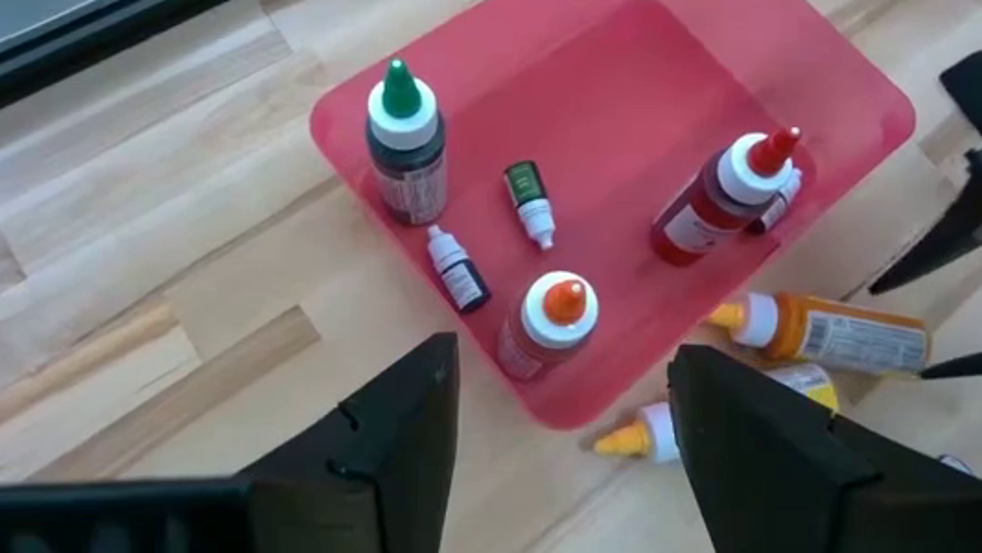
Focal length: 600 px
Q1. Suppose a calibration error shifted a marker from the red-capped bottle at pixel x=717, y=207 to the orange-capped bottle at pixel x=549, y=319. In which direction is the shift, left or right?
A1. left

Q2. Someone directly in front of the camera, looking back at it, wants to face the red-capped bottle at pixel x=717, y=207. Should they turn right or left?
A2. left

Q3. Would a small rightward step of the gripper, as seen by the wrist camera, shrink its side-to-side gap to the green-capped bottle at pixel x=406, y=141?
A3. no

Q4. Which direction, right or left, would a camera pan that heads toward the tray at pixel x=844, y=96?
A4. right

